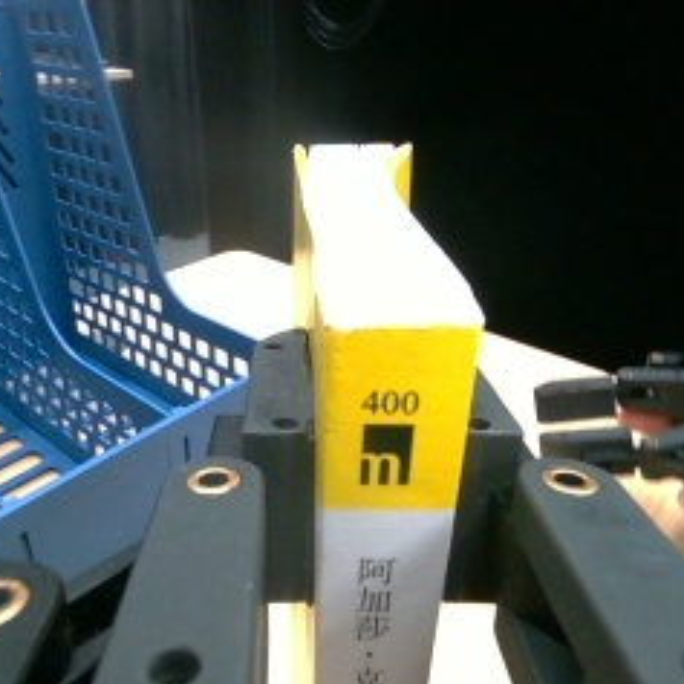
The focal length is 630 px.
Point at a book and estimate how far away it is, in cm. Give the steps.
Location: (388, 307)
Endpoints: (316, 418), (468, 418)
Size in the image = 468 − 316 = 152 px
True size ≈ 1.7 cm
Depth = focal length × true size ÷ size in the image = 630 × 1.7 ÷ 152 = 7.0 cm
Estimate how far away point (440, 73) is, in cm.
119.3
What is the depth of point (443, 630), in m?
0.298
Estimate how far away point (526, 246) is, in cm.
111.9
